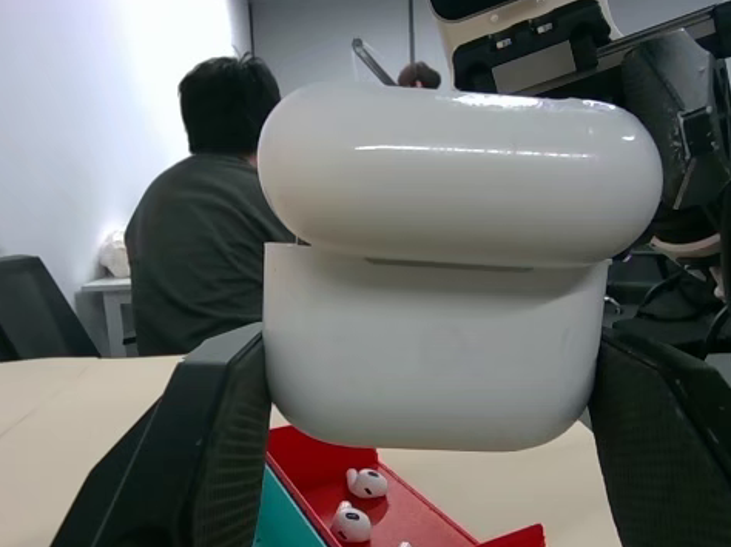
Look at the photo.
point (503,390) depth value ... 9 centimeters
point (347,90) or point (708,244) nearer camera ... point (347,90)
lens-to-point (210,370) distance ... 8 centimeters
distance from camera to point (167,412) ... 7 centimeters
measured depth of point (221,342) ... 9 centimeters
